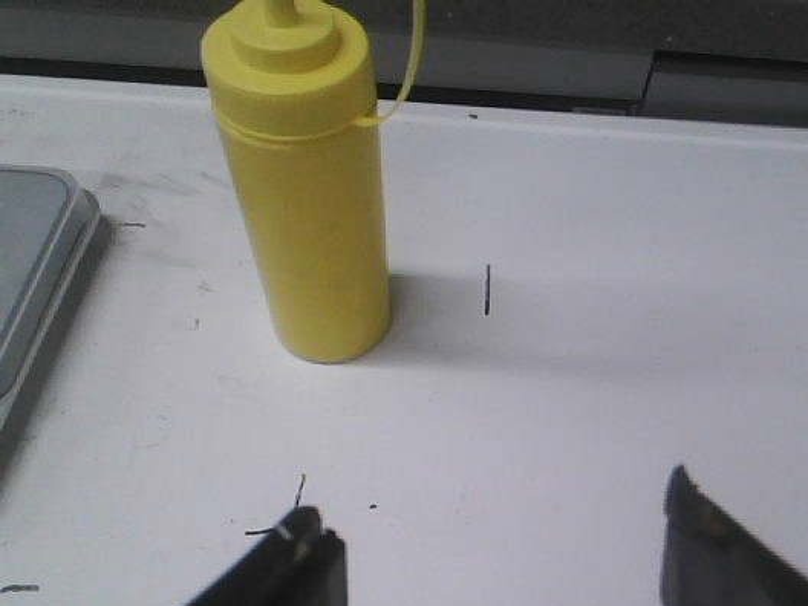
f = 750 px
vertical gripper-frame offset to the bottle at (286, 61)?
7.2cm up in the tool frame.
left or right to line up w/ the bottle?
It's left for the bottle.
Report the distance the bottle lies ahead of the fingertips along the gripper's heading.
The bottle is 18.1cm ahead.
